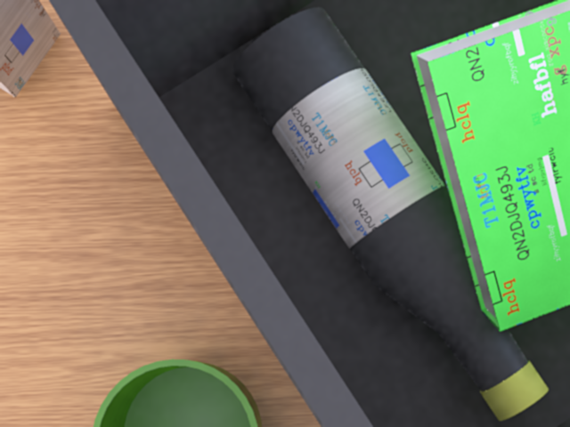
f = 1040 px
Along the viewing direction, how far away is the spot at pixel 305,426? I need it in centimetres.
56.8
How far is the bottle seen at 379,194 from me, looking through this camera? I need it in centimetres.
52.3
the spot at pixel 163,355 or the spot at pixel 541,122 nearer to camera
spot at pixel 541,122
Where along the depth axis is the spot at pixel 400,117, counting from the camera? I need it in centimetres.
59.0
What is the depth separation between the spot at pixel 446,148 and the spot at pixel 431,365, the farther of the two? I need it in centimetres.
8.1
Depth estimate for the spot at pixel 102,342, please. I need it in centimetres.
57.5
